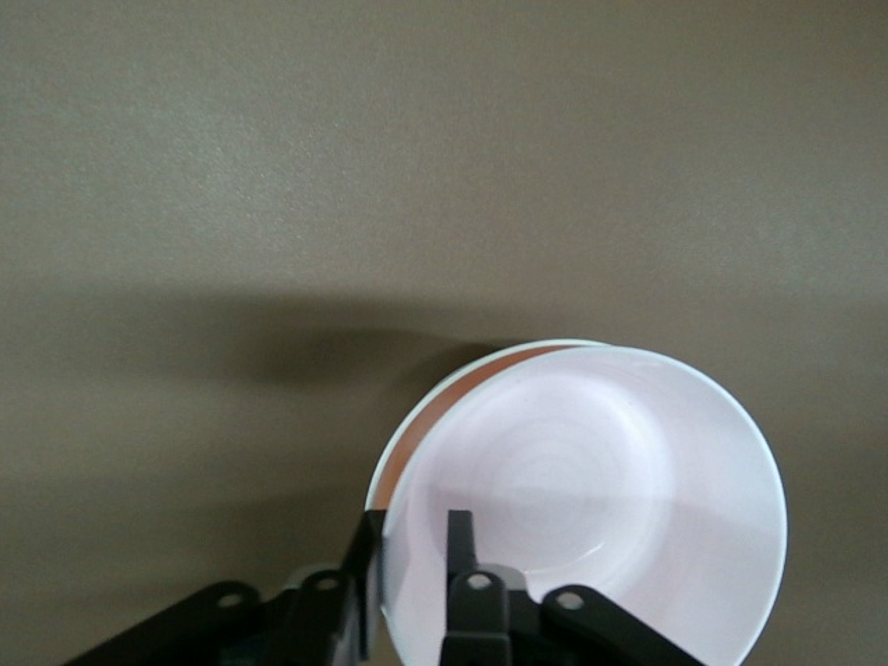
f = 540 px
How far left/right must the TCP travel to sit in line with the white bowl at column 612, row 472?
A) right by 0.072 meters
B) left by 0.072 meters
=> A
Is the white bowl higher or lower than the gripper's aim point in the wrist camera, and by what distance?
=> up by 0.009 meters
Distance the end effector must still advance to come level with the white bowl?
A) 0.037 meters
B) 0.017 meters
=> A
